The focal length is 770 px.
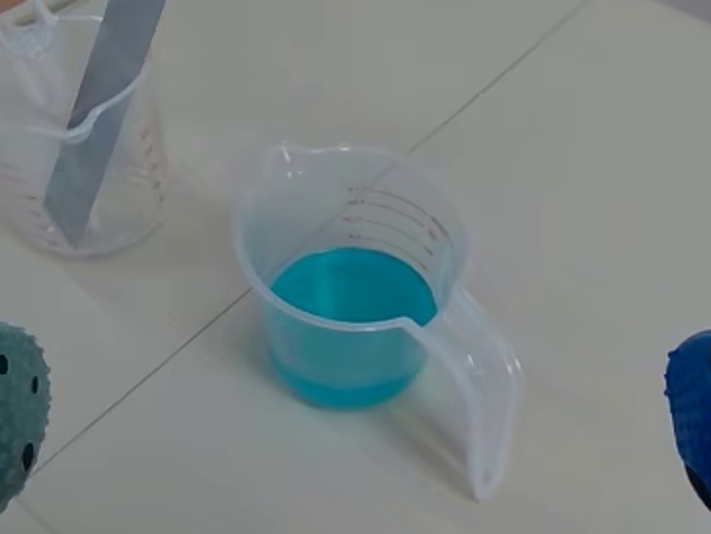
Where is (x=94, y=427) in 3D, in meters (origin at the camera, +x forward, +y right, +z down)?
(0.349, -0.117, 0.073)

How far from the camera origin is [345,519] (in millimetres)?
320

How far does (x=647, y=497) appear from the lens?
32.3cm

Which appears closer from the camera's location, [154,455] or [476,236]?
[154,455]

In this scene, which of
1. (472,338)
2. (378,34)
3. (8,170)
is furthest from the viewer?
(378,34)

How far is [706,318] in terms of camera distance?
385 mm

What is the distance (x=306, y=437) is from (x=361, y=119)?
215 millimetres

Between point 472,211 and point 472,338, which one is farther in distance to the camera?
point 472,211

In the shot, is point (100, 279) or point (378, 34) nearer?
point (100, 279)

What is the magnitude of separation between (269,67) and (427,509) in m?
0.31

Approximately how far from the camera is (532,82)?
0.50 metres

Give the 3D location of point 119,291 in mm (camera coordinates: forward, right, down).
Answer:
(396, -118, 13)

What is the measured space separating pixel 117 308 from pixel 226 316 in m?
0.05

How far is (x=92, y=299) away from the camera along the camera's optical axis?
1.291 feet

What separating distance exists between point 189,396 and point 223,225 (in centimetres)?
10.6

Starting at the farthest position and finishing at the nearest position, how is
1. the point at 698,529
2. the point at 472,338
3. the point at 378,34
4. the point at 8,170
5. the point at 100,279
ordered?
the point at 378,34
the point at 100,279
the point at 8,170
the point at 698,529
the point at 472,338

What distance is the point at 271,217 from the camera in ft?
1.08

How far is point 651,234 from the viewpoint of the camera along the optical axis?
0.42m

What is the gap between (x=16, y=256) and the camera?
1.347ft

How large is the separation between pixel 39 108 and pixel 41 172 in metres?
0.07

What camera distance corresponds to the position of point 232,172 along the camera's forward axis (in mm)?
450

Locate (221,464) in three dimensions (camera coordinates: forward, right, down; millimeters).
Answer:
(337, -59, 87)

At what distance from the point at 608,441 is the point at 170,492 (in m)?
0.20
